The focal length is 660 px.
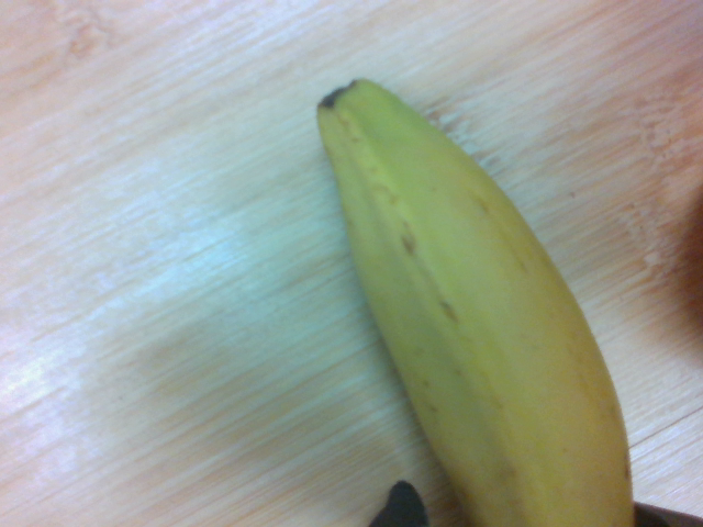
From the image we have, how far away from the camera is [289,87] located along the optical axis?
12.3 cm

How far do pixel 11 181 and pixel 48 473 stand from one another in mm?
53

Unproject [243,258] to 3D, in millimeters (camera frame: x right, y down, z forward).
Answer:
(-20, 0, 123)

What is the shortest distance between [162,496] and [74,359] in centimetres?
3.0

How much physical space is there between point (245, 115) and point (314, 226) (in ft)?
0.08

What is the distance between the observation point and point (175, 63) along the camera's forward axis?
12.0 cm

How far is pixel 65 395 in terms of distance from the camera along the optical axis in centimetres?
12.1

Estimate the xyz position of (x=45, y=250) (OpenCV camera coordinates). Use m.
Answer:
(-0.055, -0.001, 0.120)

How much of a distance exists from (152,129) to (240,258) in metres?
0.03

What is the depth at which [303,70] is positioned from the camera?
0.12m

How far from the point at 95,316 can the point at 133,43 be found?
0.05 meters

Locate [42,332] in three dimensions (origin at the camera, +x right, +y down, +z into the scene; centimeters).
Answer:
(-5.6, 1.3, 12.0)

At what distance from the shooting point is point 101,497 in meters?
0.12

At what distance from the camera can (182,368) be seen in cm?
12.3

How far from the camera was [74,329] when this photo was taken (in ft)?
0.40

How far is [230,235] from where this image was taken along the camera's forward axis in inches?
4.84

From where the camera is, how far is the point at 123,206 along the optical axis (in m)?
0.12

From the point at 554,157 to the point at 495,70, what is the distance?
0.79 inches
